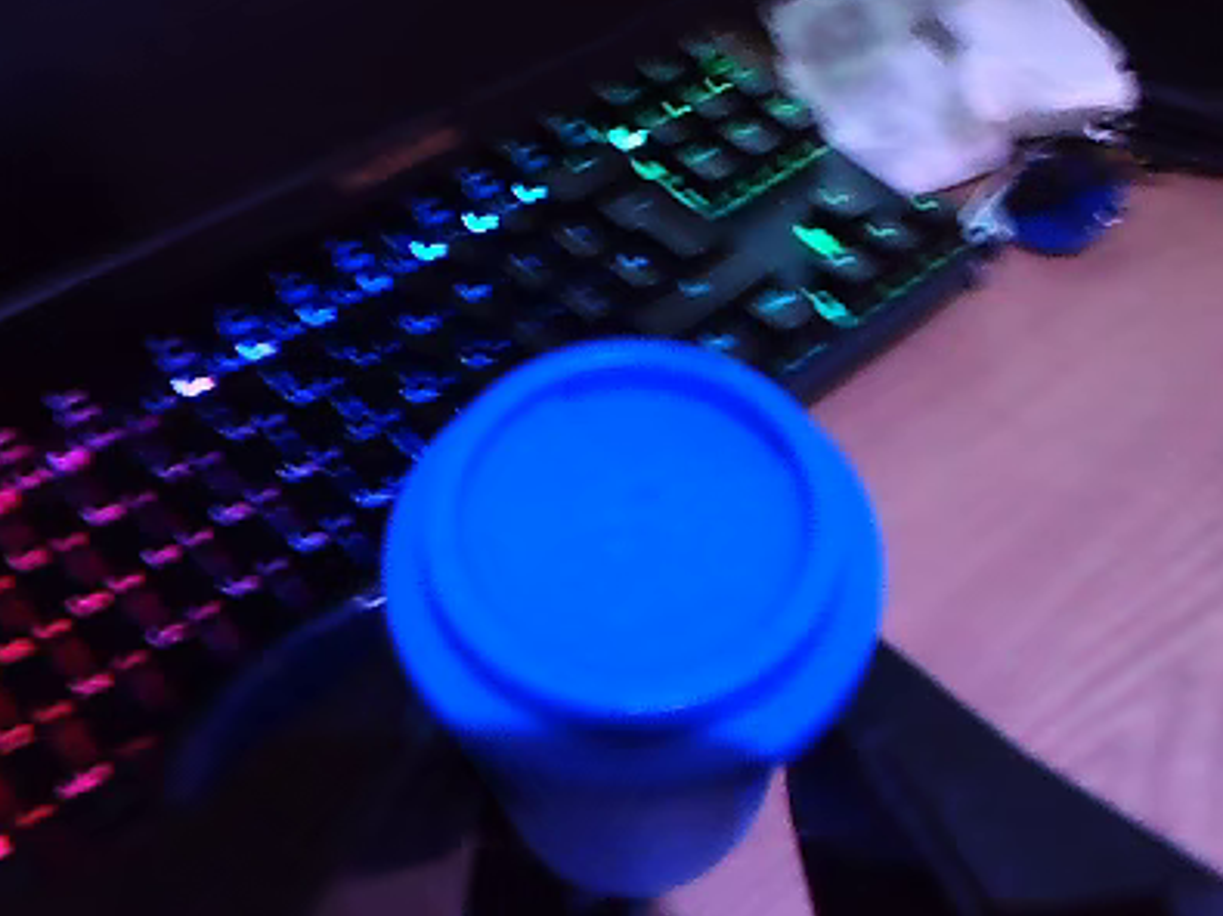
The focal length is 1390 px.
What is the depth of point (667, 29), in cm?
34.7
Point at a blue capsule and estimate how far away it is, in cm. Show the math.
Pixel: (630, 598)
Edges: (458, 419), (795, 756)
Span in pixels = sqrt((795 - 458)**2 + (756 - 419)**2) = 477 px
Real span ~ 3.4 cm
Depth = focal length * real span / span in pixels = 1390 * 3.4 / 477 = 9.9 cm
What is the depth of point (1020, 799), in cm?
8.6
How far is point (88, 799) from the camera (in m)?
0.296
